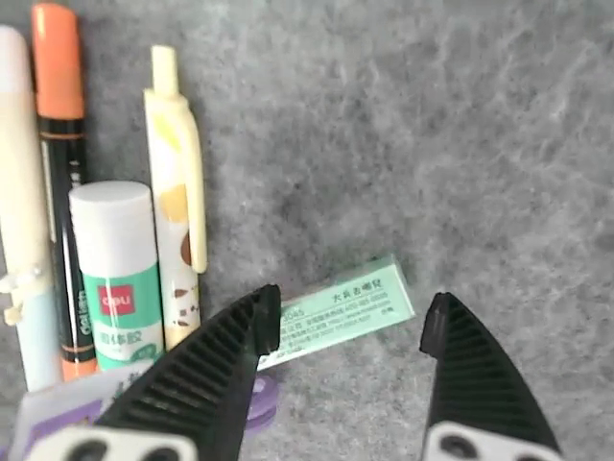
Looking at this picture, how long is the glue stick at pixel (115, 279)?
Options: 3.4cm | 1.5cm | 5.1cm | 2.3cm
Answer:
5.1cm
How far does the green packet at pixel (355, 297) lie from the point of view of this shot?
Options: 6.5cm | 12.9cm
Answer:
12.9cm
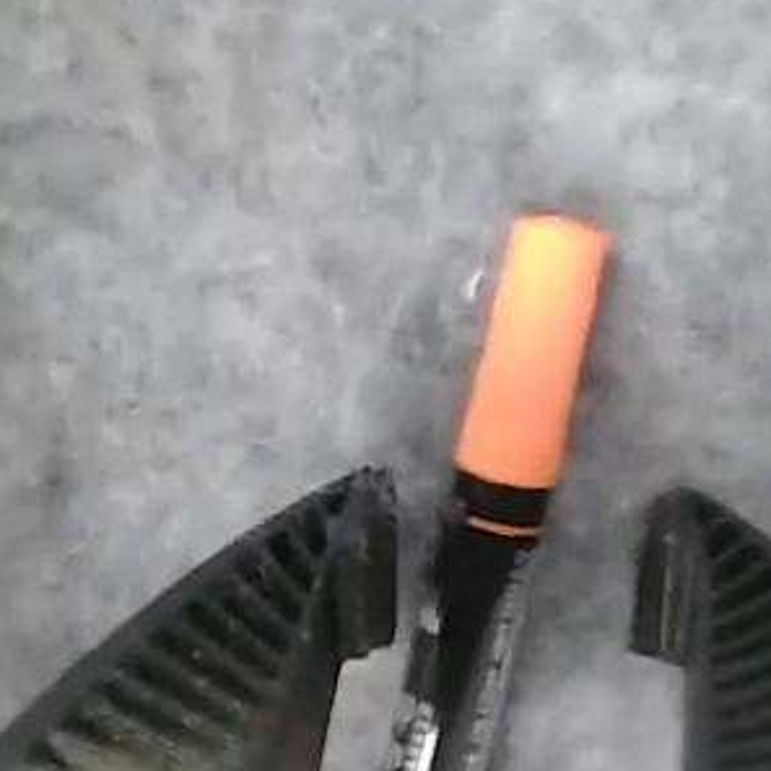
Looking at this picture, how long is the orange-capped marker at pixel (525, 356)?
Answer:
2.7cm
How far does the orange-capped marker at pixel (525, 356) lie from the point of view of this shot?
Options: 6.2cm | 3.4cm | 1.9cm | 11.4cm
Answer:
11.4cm
